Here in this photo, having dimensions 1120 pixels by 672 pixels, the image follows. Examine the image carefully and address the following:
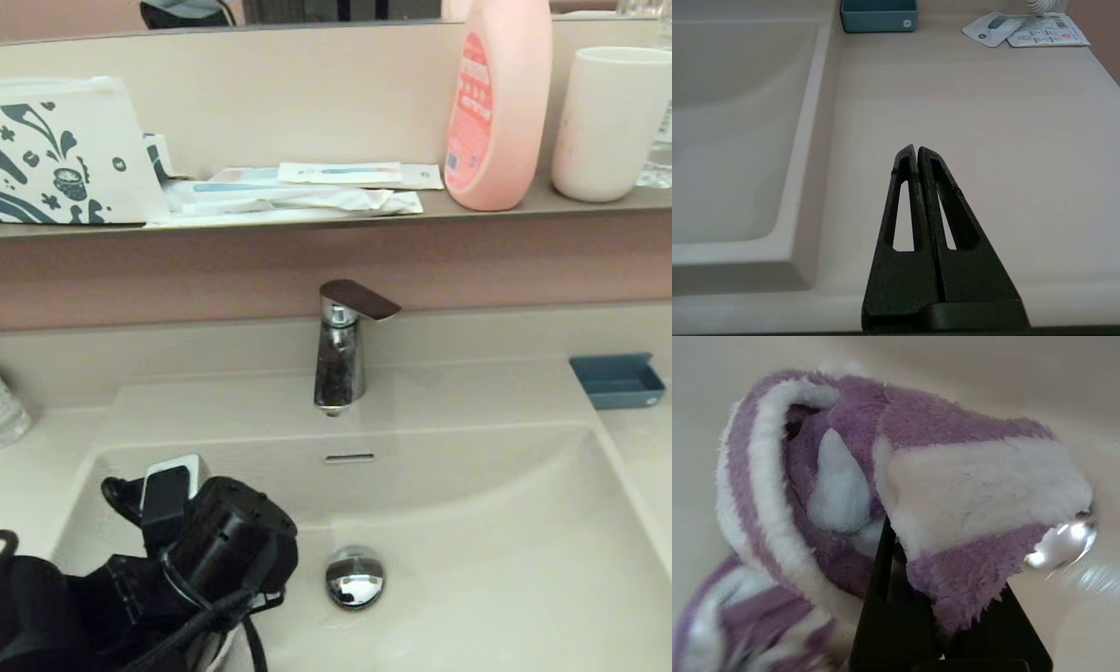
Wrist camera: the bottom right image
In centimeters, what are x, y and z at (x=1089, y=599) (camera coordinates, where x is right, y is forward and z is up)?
(13.6, 23.6, -6.7)

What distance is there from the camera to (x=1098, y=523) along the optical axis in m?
0.24

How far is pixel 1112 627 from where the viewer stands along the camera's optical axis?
0.23 metres

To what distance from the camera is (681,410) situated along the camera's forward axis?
0.656 ft

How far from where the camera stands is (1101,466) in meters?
0.24

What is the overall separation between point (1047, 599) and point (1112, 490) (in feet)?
0.30

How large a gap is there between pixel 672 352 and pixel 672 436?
0.157 feet

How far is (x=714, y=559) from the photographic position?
0.20 metres

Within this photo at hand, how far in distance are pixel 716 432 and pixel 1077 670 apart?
11.16 inches

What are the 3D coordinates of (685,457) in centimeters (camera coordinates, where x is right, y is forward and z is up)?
(-12.4, 19.9, 2.8)

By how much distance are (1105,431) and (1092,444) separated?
0.01 m

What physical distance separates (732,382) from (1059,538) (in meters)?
0.24

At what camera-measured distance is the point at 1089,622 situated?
23.3 centimetres

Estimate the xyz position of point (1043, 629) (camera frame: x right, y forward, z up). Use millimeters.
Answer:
(102, 231, -87)

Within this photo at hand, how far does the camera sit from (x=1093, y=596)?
236mm

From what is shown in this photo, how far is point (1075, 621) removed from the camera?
0.763 feet

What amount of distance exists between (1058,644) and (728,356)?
28.7 centimetres

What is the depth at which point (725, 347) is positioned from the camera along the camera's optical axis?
0.21 metres
